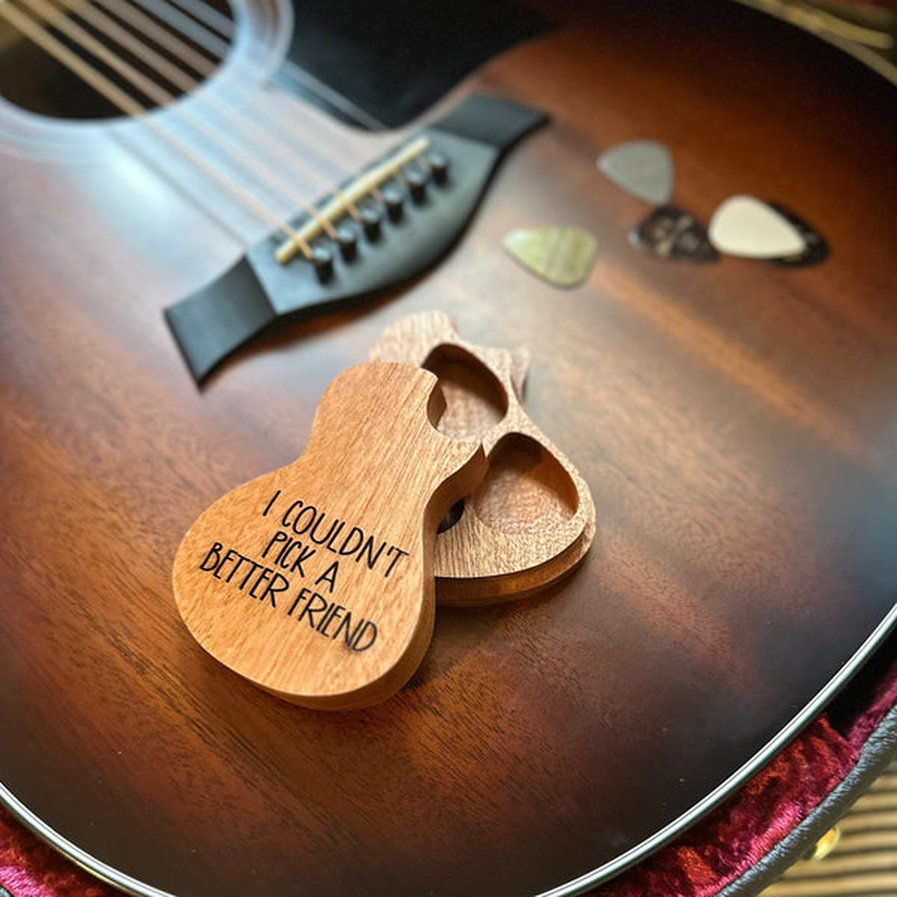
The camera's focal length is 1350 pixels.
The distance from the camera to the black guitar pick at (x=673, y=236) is 44 centimetres.
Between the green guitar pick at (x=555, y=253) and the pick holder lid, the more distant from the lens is the green guitar pick.
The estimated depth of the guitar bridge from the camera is 43 centimetres.
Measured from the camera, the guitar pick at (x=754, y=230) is 43 centimetres away.
